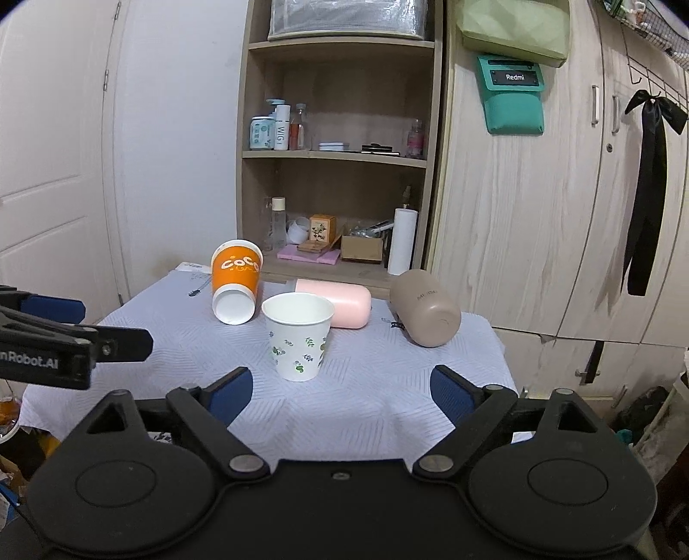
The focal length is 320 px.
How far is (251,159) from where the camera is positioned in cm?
80.1

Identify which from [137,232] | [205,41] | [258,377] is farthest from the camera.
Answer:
[137,232]

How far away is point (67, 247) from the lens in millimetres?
978

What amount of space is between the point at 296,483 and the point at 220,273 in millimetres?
436

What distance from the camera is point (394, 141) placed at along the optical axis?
36.01 inches

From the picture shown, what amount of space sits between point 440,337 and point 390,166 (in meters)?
0.718

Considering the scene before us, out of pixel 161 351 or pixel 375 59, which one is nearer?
pixel 161 351

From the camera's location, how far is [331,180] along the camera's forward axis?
1007 mm

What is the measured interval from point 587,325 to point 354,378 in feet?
2.420

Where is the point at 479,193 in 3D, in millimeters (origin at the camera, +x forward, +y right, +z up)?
(624, 302, 230)

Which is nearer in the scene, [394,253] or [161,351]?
[161,351]

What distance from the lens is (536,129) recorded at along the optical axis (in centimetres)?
51.7

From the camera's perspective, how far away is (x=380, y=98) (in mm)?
858

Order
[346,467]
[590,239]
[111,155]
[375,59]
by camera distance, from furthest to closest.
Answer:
[111,155], [375,59], [590,239], [346,467]

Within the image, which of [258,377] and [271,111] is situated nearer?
[258,377]

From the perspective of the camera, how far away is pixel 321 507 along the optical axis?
0.046 metres

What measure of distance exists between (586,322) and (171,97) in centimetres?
169.9

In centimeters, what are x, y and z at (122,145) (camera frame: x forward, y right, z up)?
(113.5, -103.6, 72.9)

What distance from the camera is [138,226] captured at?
51.72 inches

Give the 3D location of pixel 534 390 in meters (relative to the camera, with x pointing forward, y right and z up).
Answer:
(0.806, 0.581, -0.274)

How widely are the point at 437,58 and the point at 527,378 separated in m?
0.873

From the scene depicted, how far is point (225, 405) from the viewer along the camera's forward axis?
0.113 metres

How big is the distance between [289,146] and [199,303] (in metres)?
0.531
